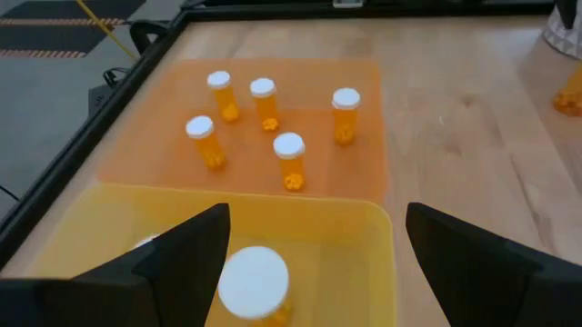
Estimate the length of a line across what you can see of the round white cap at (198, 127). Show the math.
Physical size ≈ 2.5 cm
Edges: (188, 133), (211, 121)
Size in pixels = √((211 - 188)² + (133 - 121)²) = 26 px
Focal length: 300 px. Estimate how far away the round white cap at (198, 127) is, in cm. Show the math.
Distance = focal length · physical size / size in pixels = 300 · 2.5 / 26 = 28.8 cm
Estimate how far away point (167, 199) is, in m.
0.245
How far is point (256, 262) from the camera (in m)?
0.190
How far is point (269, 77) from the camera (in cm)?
35.0
